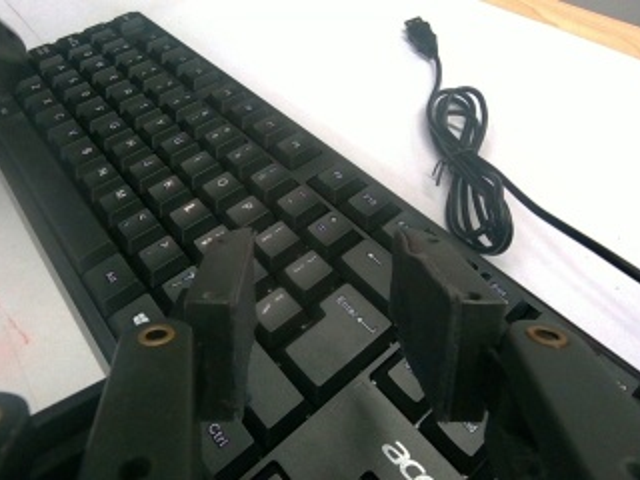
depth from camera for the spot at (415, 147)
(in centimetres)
23.8
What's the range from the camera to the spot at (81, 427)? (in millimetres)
63
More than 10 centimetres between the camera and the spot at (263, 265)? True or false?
True
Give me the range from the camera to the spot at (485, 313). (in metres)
0.074
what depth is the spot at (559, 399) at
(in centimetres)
5.9
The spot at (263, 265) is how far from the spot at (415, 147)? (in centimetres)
12.0
